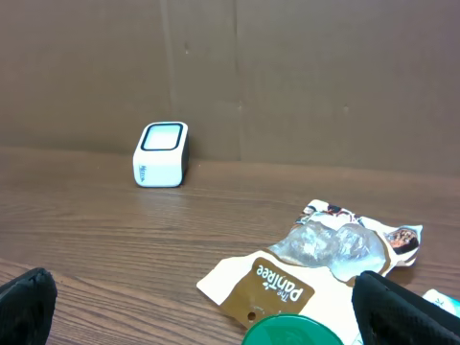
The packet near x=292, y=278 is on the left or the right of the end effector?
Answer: right
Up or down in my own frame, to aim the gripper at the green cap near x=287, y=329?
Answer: It's down.
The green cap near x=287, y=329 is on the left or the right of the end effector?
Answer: right
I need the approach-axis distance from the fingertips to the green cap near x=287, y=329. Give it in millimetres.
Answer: 62 millimetres or so.
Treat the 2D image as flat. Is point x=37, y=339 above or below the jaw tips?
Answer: In the 2D image, point x=37, y=339 is below the jaw tips.
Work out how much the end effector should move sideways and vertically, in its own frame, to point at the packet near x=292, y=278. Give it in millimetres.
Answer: Go 81 millimetres to the right and 143 millimetres down.
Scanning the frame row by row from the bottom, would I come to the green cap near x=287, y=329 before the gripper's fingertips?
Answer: Yes.
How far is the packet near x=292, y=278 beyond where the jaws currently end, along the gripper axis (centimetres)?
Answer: Around 15.4 centimetres to go.
